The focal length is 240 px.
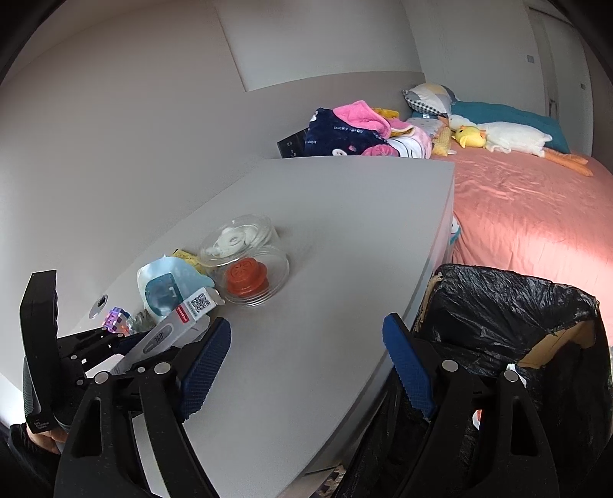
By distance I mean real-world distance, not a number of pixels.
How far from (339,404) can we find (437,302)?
0.833 feet

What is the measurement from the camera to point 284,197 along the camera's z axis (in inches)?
15.86

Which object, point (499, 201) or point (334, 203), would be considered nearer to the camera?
point (334, 203)

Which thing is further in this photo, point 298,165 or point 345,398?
point 298,165

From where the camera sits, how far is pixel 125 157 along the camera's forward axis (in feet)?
1.125

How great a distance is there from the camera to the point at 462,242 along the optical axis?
707mm

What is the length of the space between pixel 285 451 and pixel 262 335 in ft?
0.352

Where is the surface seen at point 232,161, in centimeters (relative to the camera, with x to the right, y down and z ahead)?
(-19.4, -25.1, 55.7)

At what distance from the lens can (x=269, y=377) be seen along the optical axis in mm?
169

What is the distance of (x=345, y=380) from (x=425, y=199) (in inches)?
10.06

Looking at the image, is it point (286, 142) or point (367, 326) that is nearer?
point (367, 326)

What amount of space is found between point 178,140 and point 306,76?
529 millimetres

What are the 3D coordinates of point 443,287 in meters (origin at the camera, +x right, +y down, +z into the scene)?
(0.204, 0.045, 0.309)

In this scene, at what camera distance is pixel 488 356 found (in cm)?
31.9

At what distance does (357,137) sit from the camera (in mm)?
586

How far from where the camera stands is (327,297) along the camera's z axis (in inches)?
8.52

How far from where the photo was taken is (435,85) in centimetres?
136.2
